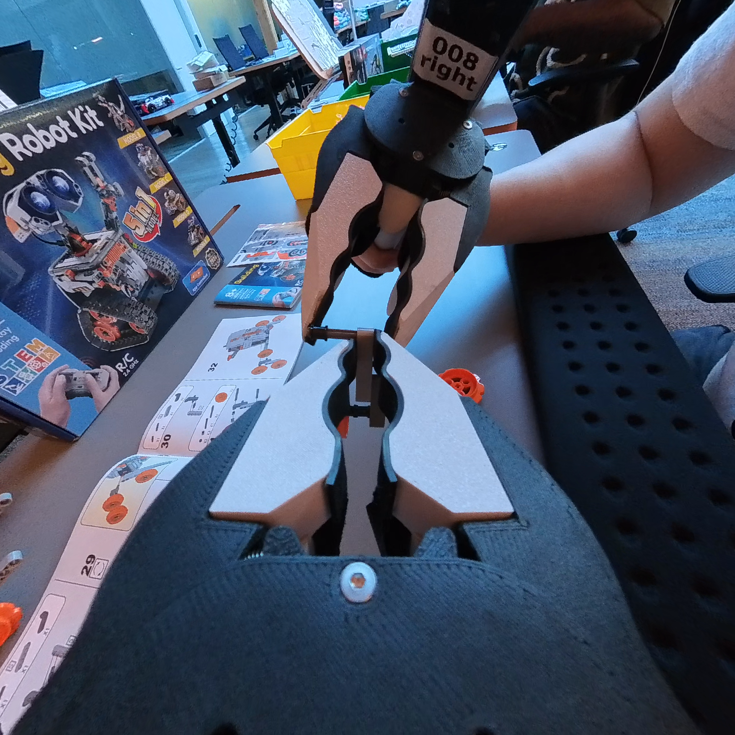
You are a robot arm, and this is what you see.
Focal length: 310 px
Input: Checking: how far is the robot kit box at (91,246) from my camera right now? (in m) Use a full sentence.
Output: The z-distance from the camera to the robot kit box at (91,246) is 0.31 m.
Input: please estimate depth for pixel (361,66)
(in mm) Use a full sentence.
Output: Looking through the camera, pixel (361,66) is about 1070 mm away.
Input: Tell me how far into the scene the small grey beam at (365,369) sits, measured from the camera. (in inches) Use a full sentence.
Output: The depth of the small grey beam at (365,369) is 6 in.
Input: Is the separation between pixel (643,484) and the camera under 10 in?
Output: Yes.
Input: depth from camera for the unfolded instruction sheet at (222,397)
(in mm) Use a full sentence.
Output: The estimated depth of the unfolded instruction sheet at (222,397) from the camera is 297 mm.
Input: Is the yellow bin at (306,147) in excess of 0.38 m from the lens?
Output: Yes.
